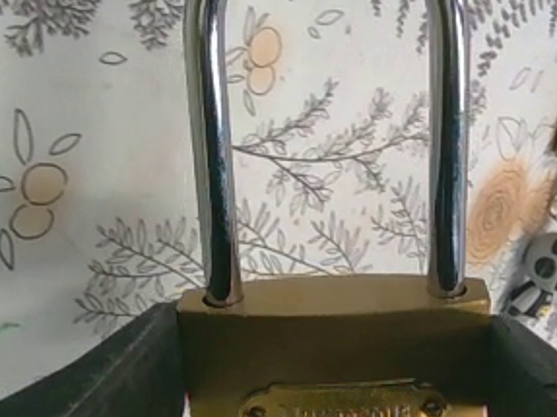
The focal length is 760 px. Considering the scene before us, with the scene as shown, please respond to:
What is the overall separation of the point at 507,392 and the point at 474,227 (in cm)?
17.5

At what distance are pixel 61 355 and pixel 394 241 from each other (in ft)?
0.396

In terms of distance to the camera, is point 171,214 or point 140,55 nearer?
point 140,55

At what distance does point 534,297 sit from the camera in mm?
329

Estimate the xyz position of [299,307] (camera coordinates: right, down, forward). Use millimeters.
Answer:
(4, 18, 135)

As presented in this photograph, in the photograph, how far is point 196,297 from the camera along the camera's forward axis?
14.3 centimetres

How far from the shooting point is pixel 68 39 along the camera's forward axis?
0.148m

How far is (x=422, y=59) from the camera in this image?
0.745 feet

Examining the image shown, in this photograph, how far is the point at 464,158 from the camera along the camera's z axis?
0.128 metres

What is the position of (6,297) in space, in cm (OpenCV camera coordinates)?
(-5.5, 1.8, 16.0)

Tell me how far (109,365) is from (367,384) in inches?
1.88

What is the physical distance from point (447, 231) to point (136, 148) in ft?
0.237

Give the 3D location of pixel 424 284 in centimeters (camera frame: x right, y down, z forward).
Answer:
(2.7, 1.4, 14.1)

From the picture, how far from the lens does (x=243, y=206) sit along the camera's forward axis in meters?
0.198

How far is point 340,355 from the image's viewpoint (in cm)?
13.4

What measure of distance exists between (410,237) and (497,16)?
0.079 m

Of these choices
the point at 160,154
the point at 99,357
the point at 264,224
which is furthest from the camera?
the point at 264,224

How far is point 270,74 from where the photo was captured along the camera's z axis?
0.616 feet

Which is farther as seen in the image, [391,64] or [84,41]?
[391,64]

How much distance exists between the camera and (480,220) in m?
0.293

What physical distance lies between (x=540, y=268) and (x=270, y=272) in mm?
157

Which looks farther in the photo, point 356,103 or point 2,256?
point 356,103

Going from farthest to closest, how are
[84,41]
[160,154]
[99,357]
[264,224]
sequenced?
[264,224], [160,154], [84,41], [99,357]
